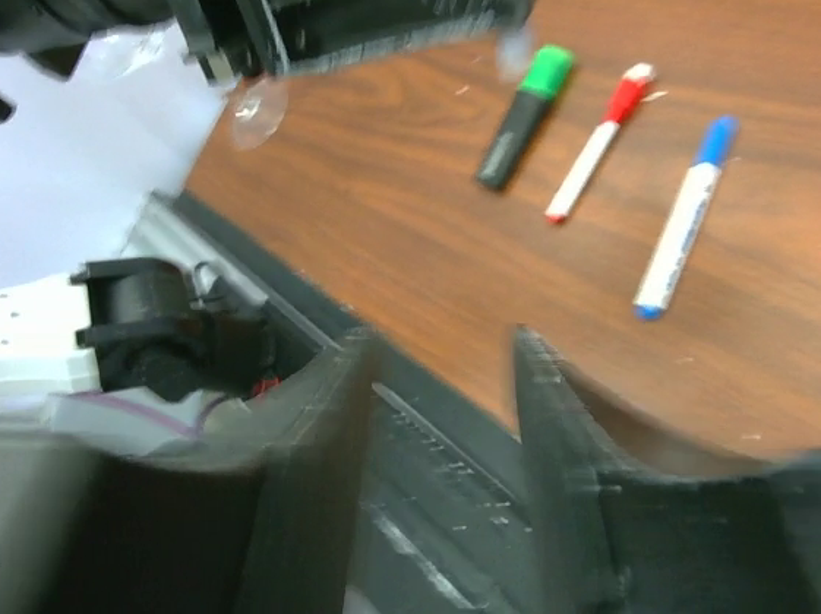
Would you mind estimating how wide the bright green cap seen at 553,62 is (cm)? 2.4 centimeters
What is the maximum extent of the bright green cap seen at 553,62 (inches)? 1.4 inches
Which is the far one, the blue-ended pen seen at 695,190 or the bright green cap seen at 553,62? The bright green cap
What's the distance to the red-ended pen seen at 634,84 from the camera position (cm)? 35.9 centimeters
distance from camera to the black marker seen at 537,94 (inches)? 15.4 inches
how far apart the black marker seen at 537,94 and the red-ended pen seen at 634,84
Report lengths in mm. 65 millimeters
